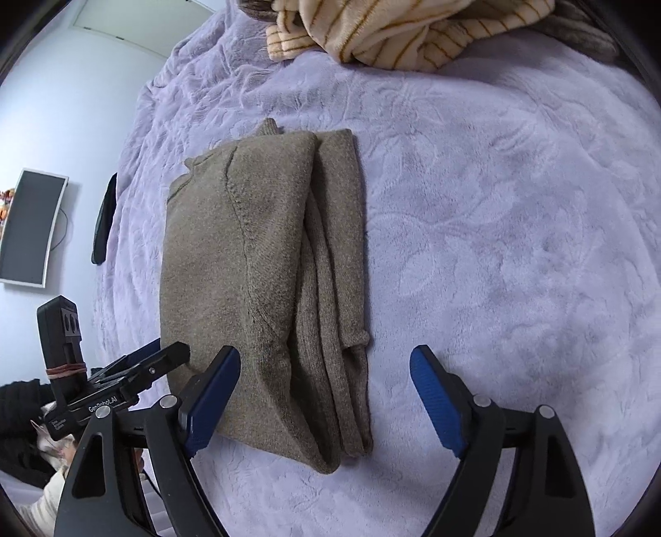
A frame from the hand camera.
Not the pixel distance, the real one: how far is point <220, 305> from the sweater seen at <264, 272>? (in inches) Return JSON. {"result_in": 2.1}
How far into the scene is point <210, 96>, counting from the camera? (in inches) Return JSON. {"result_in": 13.3}
Who's farther from the camera here, point <405, 386> or point <323, 279>? Return JSON. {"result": "point <323, 279>"}
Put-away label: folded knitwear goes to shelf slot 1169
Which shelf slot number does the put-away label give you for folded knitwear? Slot 1169
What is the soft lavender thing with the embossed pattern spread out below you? A plush blanket or bedspread
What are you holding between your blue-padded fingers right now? Nothing, the fingers are open
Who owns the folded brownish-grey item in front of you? I can't tell who owns it from the photo.
